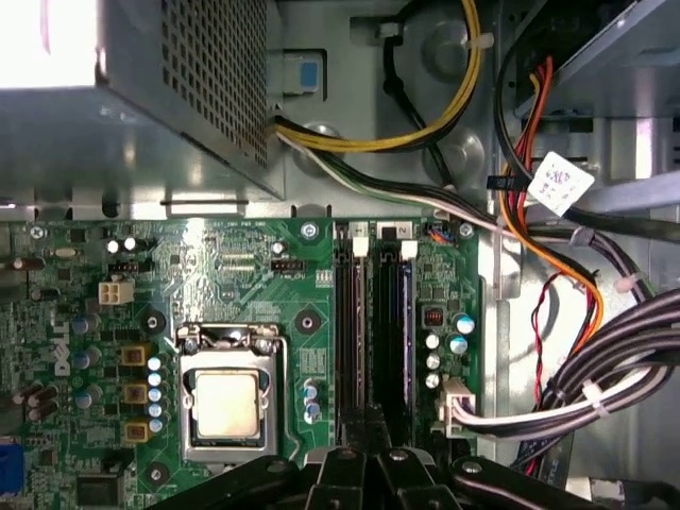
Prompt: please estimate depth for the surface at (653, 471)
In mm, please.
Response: It's about 208 mm away.

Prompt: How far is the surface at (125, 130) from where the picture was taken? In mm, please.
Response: 80 mm or so.

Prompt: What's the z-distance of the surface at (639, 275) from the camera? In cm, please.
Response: Depth: 15.2 cm.

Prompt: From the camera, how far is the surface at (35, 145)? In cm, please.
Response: 9.1 cm or so.

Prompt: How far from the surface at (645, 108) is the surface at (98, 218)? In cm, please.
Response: It's about 25.9 cm.

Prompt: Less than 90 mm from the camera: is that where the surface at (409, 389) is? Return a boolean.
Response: false

